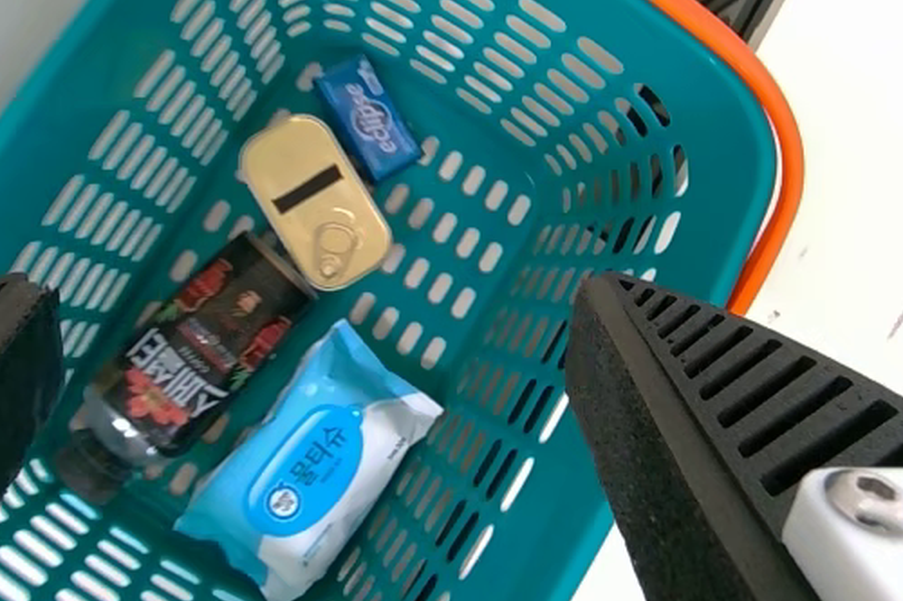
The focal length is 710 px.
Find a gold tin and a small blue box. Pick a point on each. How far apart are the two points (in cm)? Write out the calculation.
Gold tin: pixel (315, 203), depth ~ 40.5 cm
Small blue box: pixel (367, 118), depth ~ 43.7 cm
Offset across the image ~ 6.2 cm
Depth offset = 43.7 - 40.5 = 3.2 cm
Total distance = sqrt(offset across the image**2 + depth offset**2) = sqrt(6.2**2 + 3.2**2) = 7.0 cm
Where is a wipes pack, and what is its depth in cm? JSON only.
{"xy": [311, 468], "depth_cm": 38.3}
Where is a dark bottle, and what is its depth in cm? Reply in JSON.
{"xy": [197, 361], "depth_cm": 37.0}
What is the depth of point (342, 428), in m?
0.386
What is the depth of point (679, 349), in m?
0.094
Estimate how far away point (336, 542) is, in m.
0.382
